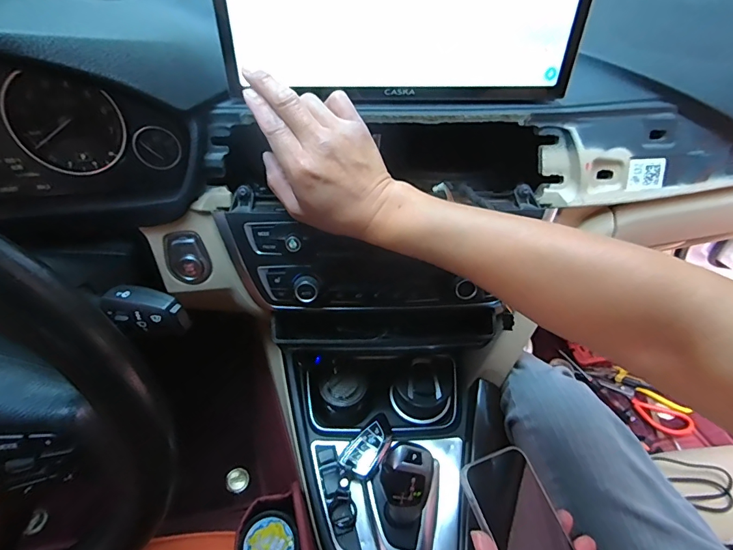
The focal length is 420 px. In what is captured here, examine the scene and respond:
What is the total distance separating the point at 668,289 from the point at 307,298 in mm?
303

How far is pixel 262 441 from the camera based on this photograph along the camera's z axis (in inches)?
32.58

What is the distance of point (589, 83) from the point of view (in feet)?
1.408

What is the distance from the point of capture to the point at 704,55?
451 mm

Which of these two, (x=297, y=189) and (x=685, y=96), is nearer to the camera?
(x=297, y=189)

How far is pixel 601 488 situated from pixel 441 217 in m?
0.329

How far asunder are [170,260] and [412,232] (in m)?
0.264

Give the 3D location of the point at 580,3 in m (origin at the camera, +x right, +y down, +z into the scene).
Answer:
(0.185, -0.234, 0.365)

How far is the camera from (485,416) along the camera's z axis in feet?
1.772

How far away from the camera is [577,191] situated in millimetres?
432

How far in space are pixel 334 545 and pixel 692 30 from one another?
701 millimetres

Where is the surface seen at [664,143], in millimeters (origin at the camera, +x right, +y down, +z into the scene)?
(314, -138, 446)

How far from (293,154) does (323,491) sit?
0.382 metres

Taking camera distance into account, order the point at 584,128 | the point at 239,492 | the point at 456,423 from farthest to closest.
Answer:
1. the point at 239,492
2. the point at 456,423
3. the point at 584,128

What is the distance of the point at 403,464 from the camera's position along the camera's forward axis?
40.2 cm

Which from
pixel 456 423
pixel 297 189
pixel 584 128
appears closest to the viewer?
pixel 297 189

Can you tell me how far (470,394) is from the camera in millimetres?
559

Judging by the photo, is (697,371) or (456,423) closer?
(697,371)

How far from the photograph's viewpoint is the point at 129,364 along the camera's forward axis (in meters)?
0.230

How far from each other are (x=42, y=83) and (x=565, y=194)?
1.664 ft

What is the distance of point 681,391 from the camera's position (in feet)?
0.921

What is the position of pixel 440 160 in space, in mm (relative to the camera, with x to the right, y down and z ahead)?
(86, -133, 493)
